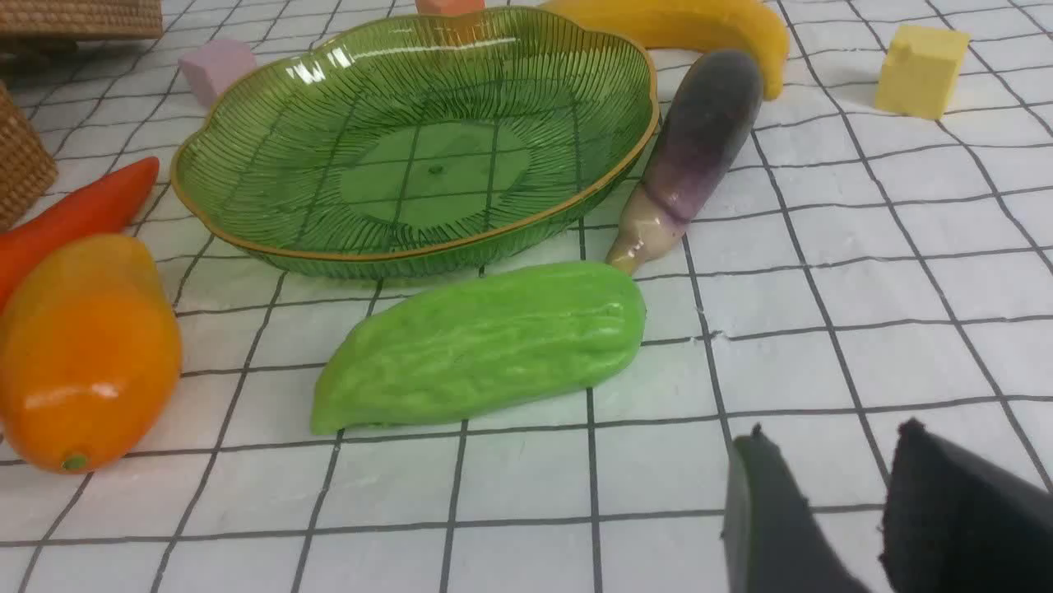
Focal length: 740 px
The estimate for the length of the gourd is 12.3cm.
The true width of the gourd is 4.8cm.
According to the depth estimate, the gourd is 25.7cm from the camera.
